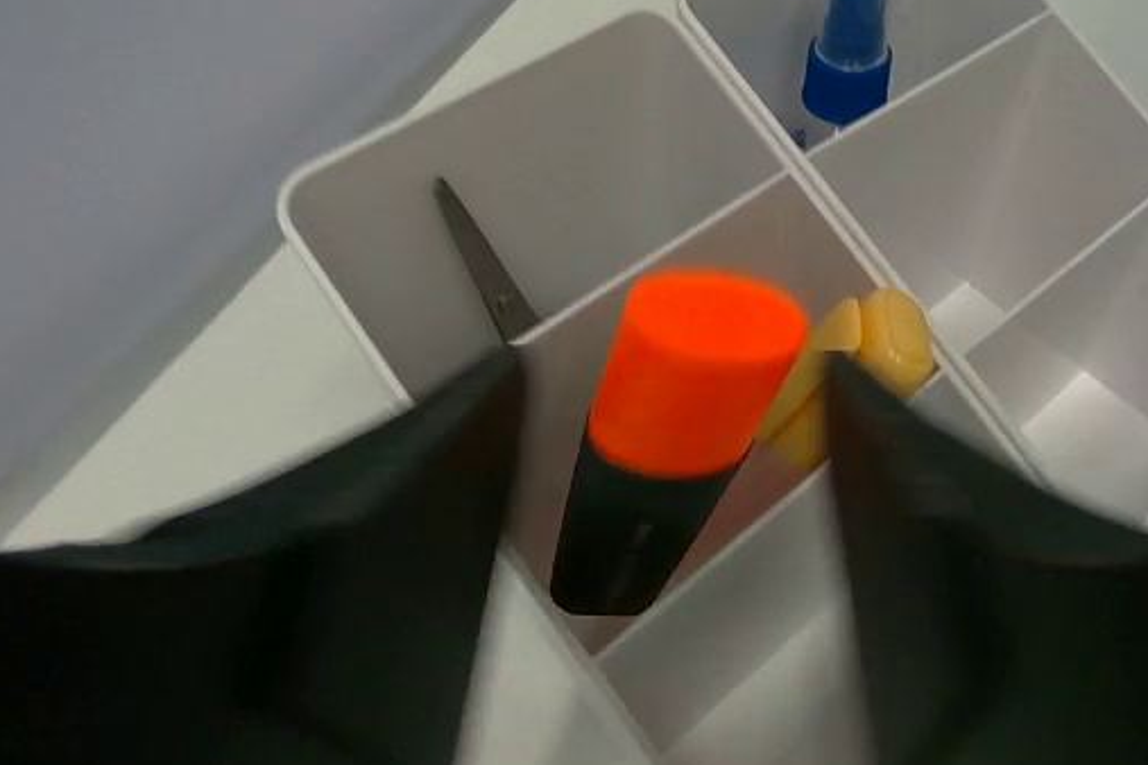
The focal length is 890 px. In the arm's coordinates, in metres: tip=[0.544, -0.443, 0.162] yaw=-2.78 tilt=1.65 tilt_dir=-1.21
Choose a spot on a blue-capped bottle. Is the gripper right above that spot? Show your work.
Blue-capped bottle: pixel (847, 50)
Going straight down, the gripper lands at: (674, 368)
Gap right in the picture ≈ 0.040 m
Gap up in the picture ≈ 0.100 m
Picture right, in the arm's axes = (cos(yaw), sin(yaw)) = (cos(-2.78), sin(-2.78)) = (-0.935, -0.354)
Picture up, in the arm's axes = (-sin(yaw), cos(yaw)) = (0.354, -0.935)
Move = gap right * picture right + gap up * picture up = 0.040 * (-0.935, -0.354) + 0.100 * (0.354, -0.935) = (-0.002, -0.108) m
New position = tip + move = (0.544, -0.443) + (-0.002, -0.108) = (0.542, -0.551) m
Length of the move = sqrt((-0.002)^2 + (-0.108)^2) = 0.108 m
Lined up (within 0.02 m)? 0.108 >= 0.02, so no
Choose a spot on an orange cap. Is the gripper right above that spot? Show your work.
Orange cap: pixel (689, 370)
Going straight down, the gripper lands at: (674, 368)
Gap right in the picture ≈ 0.005 m
Gap up in the picture ≈ -0.022 m
Picture right, in the arm's axes = (cos(yaw), sin(yaw)) = (cos(-2.78), sin(-2.78)) = (-0.935, -0.354)
Picture up, in the arm's axes = (-sin(yaw), cos(yaw)) = (0.354, -0.935)
Move = gap right * picture right + gap up * picture up = 0.005 * (-0.935, -0.354) + (-0.022) * (0.354, -0.935) = (-0.012, 0.019) m
New position = tip + move = (0.544, -0.443) + (-0.012, 0.019) = (0.532, -0.424) m
Length of the move = sqrt((-0.012)^2 + 0.019^2) = 0.022 m
Lined up (within 0.02 m)? 0.022 >= 0.02, so no
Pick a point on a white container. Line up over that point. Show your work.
White container: pixel (526, 125)
Going straight down, the gripper lands at: (674, 368)
Gap right in the picture ≈ -0.036 m
Gap up in the picture ≈ 0.069 m
Picture right, in the arm's axes = (cos(yaw), sin(yaw)) = (cos(-2.78), sin(-2.78)) = (-0.935, -0.354)
Picture up, in the arm's axes = (-sin(yaw), cos(yaw)) = (0.354, -0.935)
Move = gap right * picture right + gap up * picture up = -0.036 * (-0.935, -0.354) + 0.069 * (0.354, -0.935) = (0.058, -0.052) m
New position = tip + move = (0.544, -0.443) + (0.058, -0.052) = (0.602, -0.495) m
Length of the move = sqrt(0.058^2 + (-0.052)^2) = 0.078 m
Already lined up (within 0.02 m)? 0.078 >= 0.02, so no
